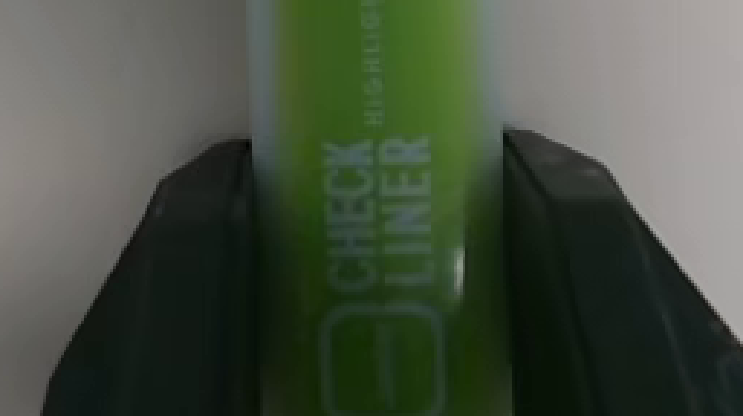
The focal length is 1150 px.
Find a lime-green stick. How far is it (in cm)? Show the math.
Location: (380, 18)
Edges: (263, 197), (499, 181)
Span in the image = sqrt((499 - 263)**2 + (197 - 181)**2) = 237 px
Physical span ~ 2.2 cm
Depth = focal length * physical span / span in the image = 1150 * 2.2 / 237 = 10.7 cm
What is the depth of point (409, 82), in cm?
10.6
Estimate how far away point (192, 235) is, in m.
0.095
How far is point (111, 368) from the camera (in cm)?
8.2
